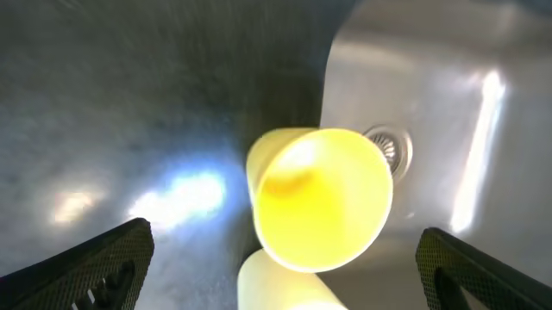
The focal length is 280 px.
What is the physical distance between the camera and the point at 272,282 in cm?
19.1

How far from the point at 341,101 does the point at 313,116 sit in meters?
0.028

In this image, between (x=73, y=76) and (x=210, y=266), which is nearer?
(x=73, y=76)

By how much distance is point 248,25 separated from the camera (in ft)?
0.659

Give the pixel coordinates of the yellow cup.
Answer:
(319, 198)

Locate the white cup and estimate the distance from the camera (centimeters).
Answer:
(274, 284), 18.9 centimeters

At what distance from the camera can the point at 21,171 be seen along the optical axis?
175mm

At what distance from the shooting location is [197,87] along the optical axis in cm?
19.8

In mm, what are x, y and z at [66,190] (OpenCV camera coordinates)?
(-135, 23, 184)

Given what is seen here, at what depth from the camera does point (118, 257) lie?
78 mm

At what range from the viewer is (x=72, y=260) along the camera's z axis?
6.7 cm

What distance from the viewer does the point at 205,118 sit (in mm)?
204

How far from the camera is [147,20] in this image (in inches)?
7.15

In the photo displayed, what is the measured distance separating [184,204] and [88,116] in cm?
8.7

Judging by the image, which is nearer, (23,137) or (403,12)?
(23,137)

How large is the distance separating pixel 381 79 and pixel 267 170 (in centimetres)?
16.8

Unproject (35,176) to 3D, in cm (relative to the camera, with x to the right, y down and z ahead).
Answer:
(-15.0, 1.4, 17.8)

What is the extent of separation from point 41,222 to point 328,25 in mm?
246
